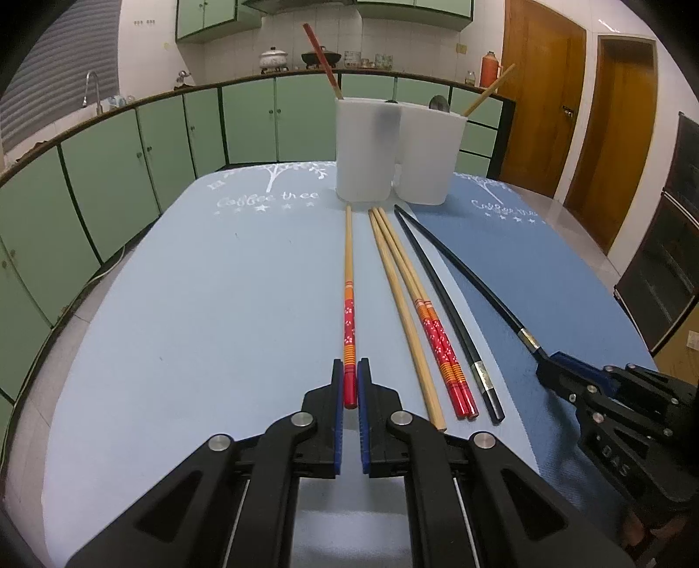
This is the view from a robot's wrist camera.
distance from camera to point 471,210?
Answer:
31.8 cm
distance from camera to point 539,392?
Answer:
13.8 cm
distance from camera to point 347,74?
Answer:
130.9 cm
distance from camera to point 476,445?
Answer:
6.1 cm
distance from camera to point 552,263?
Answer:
24.9 cm
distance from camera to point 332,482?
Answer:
10.5 cm
